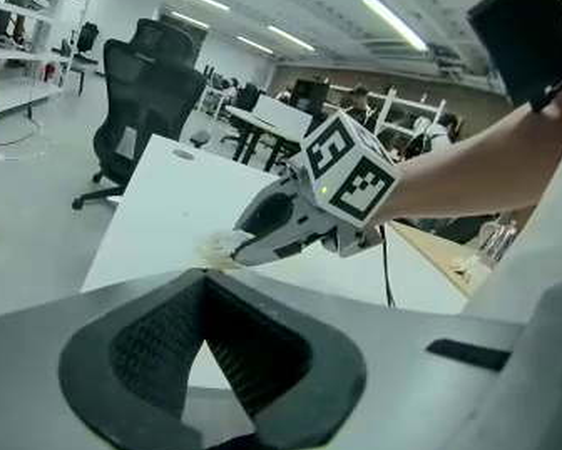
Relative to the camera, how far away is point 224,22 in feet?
13.278

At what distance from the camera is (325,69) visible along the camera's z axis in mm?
5395

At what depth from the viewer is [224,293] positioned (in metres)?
0.103

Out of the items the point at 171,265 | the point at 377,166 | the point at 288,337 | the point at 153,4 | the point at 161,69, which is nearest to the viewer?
the point at 288,337

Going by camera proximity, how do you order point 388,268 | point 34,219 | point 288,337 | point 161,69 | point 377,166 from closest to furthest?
point 288,337
point 377,166
point 388,268
point 161,69
point 34,219

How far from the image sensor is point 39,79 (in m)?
1.880

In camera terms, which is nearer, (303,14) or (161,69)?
(161,69)

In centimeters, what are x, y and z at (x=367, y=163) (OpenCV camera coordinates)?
(7.6, -5.0, 22.3)

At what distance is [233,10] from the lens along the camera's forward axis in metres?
3.859

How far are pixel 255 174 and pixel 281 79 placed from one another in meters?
5.217

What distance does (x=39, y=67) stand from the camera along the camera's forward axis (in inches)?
70.51

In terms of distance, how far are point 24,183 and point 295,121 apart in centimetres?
227.5

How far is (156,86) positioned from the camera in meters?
0.827

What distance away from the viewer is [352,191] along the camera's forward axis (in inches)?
9.28

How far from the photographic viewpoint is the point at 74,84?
9.370 ft

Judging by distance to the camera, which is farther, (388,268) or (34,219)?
(34,219)

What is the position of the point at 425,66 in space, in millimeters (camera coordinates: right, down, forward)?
(2549, -2347, 3604)

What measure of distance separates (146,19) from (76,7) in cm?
502.6

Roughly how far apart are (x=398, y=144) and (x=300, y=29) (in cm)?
307.9

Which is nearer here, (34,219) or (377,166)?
(377,166)

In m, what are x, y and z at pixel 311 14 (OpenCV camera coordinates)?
(0.765, -3.401, 3.417)

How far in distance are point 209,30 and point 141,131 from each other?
476.0 centimetres

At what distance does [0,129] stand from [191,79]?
1861 millimetres
